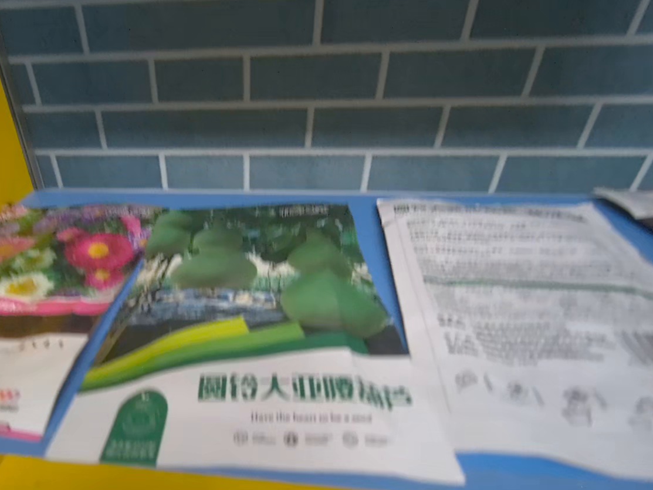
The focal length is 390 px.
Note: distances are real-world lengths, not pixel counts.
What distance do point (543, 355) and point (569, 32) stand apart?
0.339 metres

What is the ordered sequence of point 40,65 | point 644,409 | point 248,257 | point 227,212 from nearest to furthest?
point 644,409, point 248,257, point 227,212, point 40,65

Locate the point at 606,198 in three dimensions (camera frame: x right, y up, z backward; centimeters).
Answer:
(16.2, 2.2, -29.8)

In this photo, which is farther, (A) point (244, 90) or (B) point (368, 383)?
(A) point (244, 90)

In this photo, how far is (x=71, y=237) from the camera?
0.193 meters

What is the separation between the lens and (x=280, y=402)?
0.115 meters

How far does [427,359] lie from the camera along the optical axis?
0.143 meters

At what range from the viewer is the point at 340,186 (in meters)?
0.444

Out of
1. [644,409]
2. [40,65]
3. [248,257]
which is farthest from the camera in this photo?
[40,65]

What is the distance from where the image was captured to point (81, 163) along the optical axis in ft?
1.326

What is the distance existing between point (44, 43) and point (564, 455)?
47.4 cm

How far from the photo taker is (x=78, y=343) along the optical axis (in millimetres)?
126

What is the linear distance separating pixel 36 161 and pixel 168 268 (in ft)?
1.129

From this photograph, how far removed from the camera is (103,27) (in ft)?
1.182

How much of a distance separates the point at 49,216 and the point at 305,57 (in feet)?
0.875

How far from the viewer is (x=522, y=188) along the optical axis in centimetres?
45.9

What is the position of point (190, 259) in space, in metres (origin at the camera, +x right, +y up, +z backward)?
(-0.066, -0.006, -0.183)

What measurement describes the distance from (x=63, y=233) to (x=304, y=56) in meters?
0.273

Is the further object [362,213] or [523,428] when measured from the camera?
[362,213]

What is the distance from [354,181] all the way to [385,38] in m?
0.117

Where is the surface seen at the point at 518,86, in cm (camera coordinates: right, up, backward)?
(15.7, 12.3, -42.2)

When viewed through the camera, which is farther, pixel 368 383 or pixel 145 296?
pixel 145 296

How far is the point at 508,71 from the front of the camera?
0.416 metres
